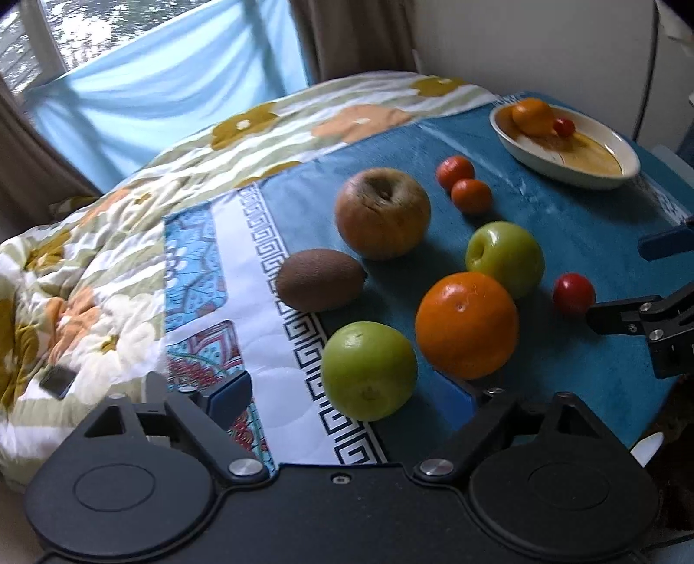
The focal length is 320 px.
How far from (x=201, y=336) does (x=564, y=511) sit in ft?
0.85

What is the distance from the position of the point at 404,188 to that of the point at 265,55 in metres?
1.53

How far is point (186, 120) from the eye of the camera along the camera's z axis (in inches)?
49.04

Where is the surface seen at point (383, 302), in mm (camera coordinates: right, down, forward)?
(30, 1, 234)

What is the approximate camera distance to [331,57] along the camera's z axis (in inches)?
46.83

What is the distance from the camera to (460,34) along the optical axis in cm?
91.2

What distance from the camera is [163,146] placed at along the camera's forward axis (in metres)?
1.27

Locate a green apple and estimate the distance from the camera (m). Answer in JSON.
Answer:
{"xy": [369, 371], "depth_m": 0.152}

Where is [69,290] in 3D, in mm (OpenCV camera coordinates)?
(-800, -32, 699)

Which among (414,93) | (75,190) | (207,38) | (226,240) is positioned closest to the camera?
(226,240)

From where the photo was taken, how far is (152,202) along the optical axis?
0.83 meters

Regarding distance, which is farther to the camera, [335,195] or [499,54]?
[499,54]

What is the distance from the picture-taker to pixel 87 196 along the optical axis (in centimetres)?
117.2

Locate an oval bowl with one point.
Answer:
[616,150]

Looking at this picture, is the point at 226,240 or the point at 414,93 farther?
the point at 414,93

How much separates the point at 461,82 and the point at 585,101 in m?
0.45

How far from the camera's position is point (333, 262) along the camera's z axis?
0.731ft

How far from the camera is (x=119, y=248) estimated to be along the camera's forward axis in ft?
2.49

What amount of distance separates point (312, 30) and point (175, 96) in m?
0.70
